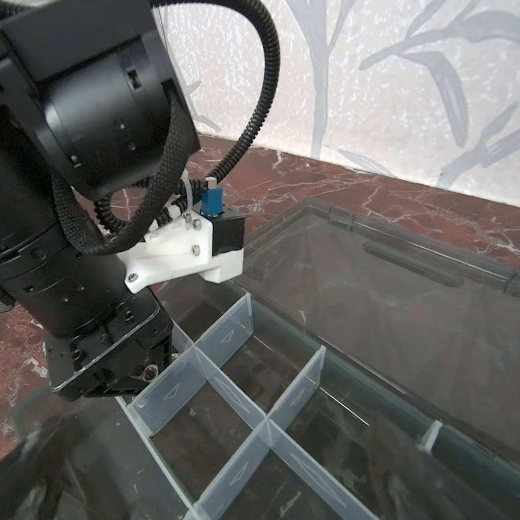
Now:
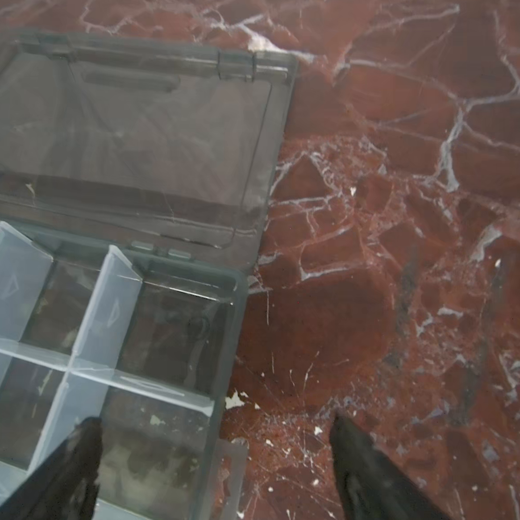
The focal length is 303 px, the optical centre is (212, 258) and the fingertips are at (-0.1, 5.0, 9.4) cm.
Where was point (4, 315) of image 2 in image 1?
[283, 419]
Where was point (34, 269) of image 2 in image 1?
[310, 390]
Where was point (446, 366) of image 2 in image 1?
out of view
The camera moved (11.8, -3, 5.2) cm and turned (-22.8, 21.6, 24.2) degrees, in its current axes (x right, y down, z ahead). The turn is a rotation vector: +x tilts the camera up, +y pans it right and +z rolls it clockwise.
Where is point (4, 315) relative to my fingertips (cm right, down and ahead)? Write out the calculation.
Match in image 1: (283, 419)
Lens distortion: small
With the camera's turn undone = (283, 419) rotated by (22.8, -21.6, -24.2) degrees = (196, 270)
Disparity in x = 196 - 4 = 192 px
Pixels from centre = 196 - 212 = -16 px
Depth = (focal length * move right - pixels from centre * move ahead) / disparity = (303 * 11.8 - (-16) * 5.2) / 192 = (3575.4 - (-83.2)) / 192 = 3658.6 / 192 = 19.1 cm
Right of the camera ~ -13.1 cm
Down from the camera ~ 3.4 cm
Offset = (right, down, depth) - fingertips = (-13.1, 3.4, 19.1) - (-0.1, 5.0, 9.4) = (-13.0, -1.6, 9.7) cm
Would closing now pinch that exact spot? no
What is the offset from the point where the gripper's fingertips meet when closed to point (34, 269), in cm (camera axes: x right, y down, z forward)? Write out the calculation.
Match in image 1: (310, 390)
Lens distortion: small
With the camera's turn undone = (310, 390) rotated by (22.8, -21.6, -24.2) degrees = (208, 238)
Disparity in x = 208 - 34 = 174 px
Pixels from centre = 208 - 212 = -4 px
Depth = (focal length * move right - pixels from centre * move ahead) / disparity = (303 * 11.8 - (-4) * 5.2) / 174 = (3575.4 - (-20.8)) / 174 = 3596.2 / 174 = 20.7 cm
Right of the camera = (x - centre x) * depth / focal length = (34 - 212) * 20.7 / 303 = -12.2 cm
Down from the camera = (y - centre y) * depth / focal length = (269 - 258) * 20.7 / 303 = 0.8 cm
Offset = (right, down, depth) - fingertips = (-12.2, 0.8, 20.7) - (-0.1, 5.0, 9.4) = (-12.1, -4.2, 11.3) cm
Would closing now pinch that exact spot? no
